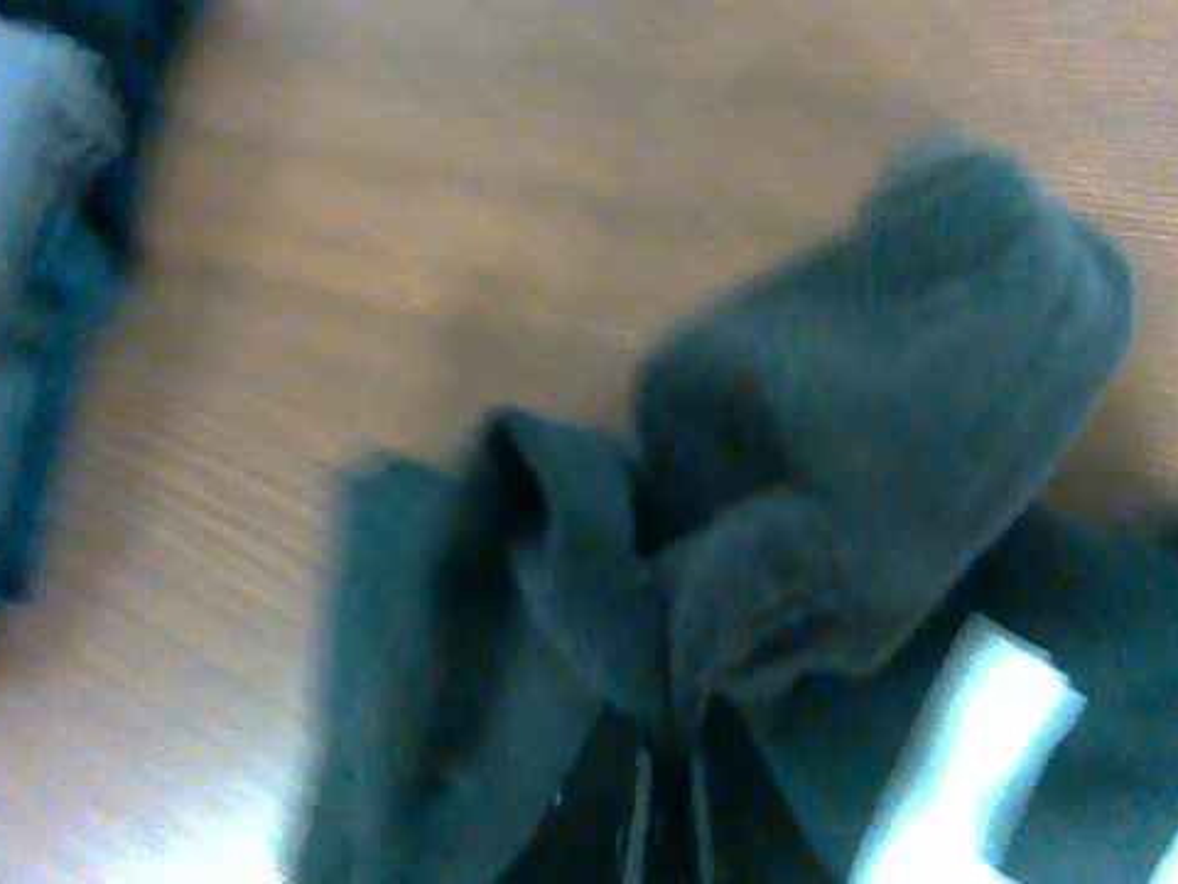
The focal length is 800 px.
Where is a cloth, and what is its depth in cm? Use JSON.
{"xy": [705, 563], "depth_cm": 16.9}
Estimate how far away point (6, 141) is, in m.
0.245
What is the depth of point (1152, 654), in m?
0.151
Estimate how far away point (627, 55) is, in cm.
23.2
